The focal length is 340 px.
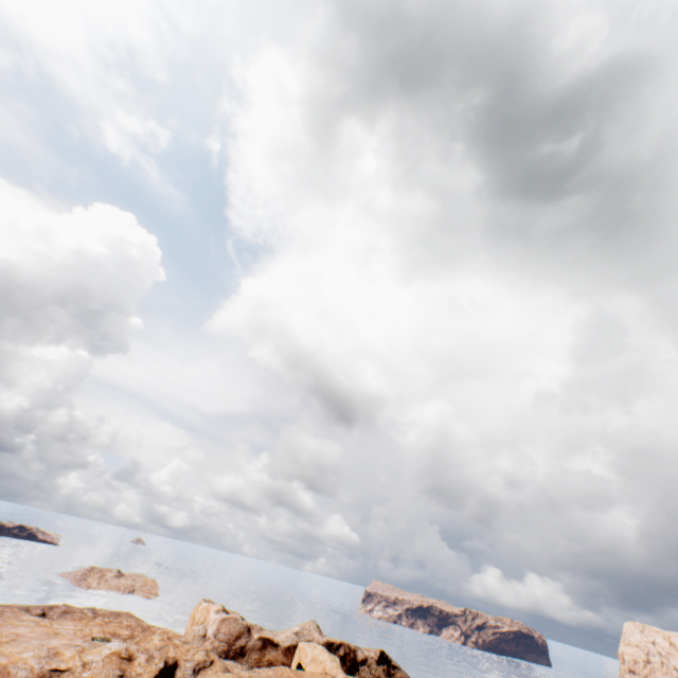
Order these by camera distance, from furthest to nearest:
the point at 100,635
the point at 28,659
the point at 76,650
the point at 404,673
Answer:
1. the point at 404,673
2. the point at 100,635
3. the point at 76,650
4. the point at 28,659

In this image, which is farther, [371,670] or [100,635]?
[371,670]

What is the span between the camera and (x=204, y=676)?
34.7 metres

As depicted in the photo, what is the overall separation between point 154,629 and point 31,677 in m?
36.9

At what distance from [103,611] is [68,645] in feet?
89.5

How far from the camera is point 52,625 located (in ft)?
121

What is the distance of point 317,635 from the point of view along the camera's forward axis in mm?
63656

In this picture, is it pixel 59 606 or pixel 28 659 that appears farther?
pixel 59 606

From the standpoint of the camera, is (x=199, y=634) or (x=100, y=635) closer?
(x=100, y=635)

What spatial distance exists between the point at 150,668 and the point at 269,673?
20184 mm

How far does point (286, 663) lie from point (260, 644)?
5.37 metres

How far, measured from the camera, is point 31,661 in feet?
89.4

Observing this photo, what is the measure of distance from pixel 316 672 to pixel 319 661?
221 inches

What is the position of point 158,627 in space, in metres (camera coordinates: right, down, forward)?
(-30.15, 48.19, 56.59)

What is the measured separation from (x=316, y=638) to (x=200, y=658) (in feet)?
114

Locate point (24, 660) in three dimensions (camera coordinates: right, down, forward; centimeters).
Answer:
(-2510, 2570, 2709)

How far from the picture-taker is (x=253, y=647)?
54.8m

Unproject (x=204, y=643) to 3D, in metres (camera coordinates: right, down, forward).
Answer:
(-20.99, 47.70, 53.09)

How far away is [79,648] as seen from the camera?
3231cm

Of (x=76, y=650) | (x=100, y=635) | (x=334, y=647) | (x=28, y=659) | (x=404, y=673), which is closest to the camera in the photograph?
(x=28, y=659)

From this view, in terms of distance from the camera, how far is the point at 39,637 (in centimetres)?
3238

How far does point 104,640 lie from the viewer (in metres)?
44.3

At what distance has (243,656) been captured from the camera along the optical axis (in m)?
53.5
